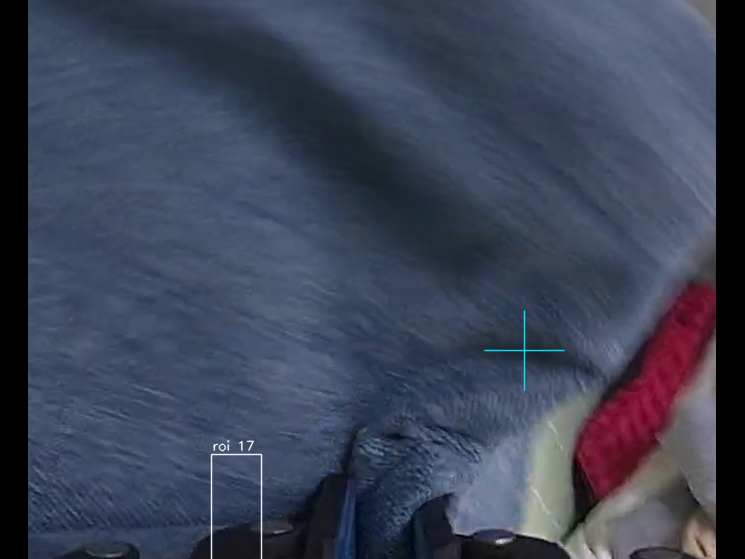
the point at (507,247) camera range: 15 cm
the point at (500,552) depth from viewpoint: 10 cm
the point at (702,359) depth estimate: 53 cm
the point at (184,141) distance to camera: 13 cm
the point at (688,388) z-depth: 50 cm
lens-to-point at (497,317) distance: 15 cm
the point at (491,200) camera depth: 14 cm
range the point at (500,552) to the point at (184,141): 9 cm
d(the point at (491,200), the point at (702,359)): 45 cm
